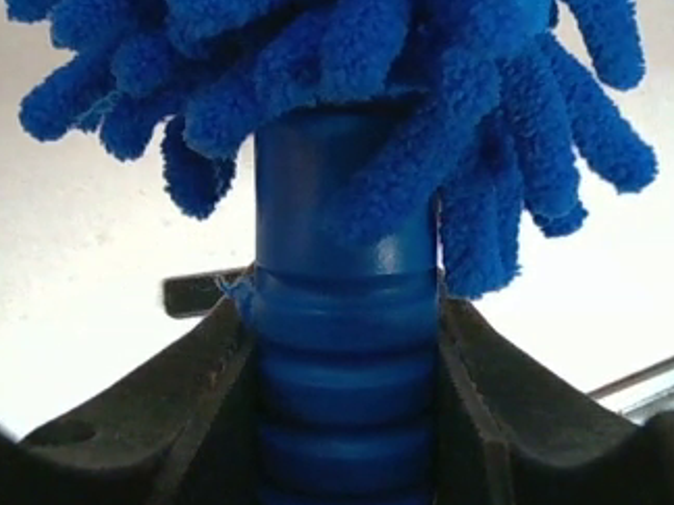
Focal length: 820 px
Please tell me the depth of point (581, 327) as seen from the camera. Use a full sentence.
In this image, the depth of point (581, 327) is roughly 46.5 centimetres.

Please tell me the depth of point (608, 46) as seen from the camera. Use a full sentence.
In this image, the depth of point (608, 46) is roughly 10.6 centimetres.

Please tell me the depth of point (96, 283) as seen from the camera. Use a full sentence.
In this image, the depth of point (96, 283) is roughly 43.3 centimetres.

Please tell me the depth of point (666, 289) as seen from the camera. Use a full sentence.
In this image, the depth of point (666, 289) is roughly 47.1 centimetres.

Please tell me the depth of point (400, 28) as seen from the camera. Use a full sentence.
In this image, the depth of point (400, 28) is roughly 8.7 centimetres.

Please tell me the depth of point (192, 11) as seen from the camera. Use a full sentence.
In this image, the depth of point (192, 11) is roughly 8.8 centimetres.

